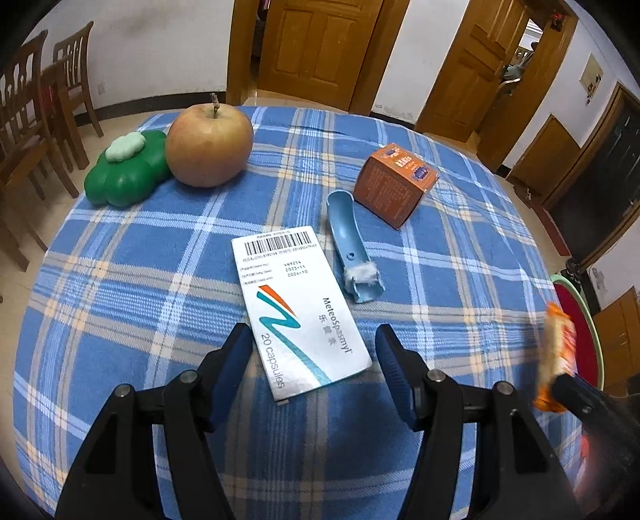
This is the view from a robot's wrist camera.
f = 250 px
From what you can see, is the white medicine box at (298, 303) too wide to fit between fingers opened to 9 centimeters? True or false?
False

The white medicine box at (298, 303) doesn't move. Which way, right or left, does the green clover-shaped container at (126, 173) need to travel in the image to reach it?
Right

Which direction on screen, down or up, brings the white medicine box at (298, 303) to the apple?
Up

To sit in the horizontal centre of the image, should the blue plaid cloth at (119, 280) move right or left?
Right

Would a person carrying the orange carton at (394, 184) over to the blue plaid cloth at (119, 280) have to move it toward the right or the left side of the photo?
Left

